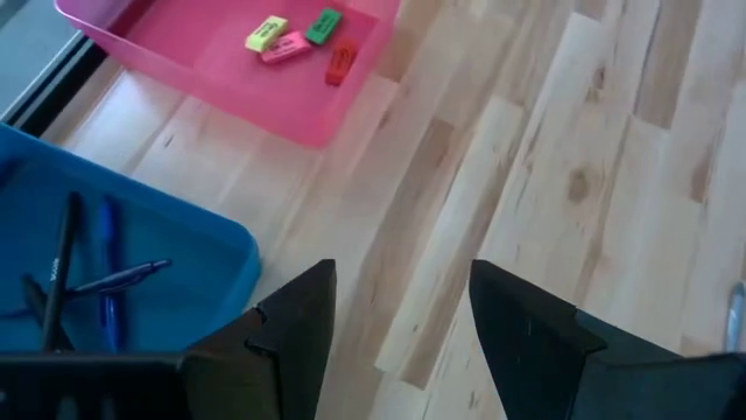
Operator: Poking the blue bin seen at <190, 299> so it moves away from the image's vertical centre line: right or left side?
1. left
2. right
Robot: 2. right
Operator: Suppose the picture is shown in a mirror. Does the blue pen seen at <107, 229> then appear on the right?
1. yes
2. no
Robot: 1. yes
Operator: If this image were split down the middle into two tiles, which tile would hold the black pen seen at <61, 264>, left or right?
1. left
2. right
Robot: 1. left
